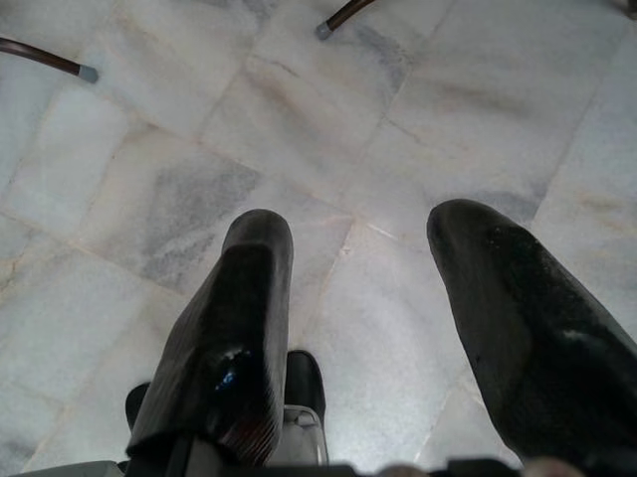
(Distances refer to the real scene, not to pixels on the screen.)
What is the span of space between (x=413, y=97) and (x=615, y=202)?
1.340 ft

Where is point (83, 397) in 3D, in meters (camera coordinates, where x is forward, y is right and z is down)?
(0.625, -0.373, 0.259)

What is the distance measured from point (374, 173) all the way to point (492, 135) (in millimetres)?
232

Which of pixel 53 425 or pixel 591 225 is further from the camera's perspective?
pixel 591 225

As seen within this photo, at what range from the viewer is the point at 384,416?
0.638 m

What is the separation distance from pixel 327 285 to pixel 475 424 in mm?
323

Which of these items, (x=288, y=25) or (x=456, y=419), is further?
(x=288, y=25)

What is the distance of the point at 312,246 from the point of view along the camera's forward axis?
0.682 meters

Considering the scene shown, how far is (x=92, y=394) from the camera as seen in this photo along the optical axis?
2.054 feet

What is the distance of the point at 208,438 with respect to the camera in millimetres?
63

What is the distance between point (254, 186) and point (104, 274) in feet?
0.945

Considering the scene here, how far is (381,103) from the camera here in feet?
2.416

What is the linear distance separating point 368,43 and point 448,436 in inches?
27.63

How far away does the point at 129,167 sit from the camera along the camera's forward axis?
27.41 inches

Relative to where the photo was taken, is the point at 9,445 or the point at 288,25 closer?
the point at 9,445

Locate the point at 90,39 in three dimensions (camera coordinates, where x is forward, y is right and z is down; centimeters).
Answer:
(74.3, -43.0, -36.0)

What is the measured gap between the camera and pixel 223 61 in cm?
74.1

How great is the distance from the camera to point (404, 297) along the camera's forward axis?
67.3cm

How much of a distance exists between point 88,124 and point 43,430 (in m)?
0.506

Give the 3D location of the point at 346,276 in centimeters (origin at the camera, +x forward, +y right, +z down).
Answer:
(67.5, 4.3, 7.4)

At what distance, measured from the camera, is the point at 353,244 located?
68.6cm
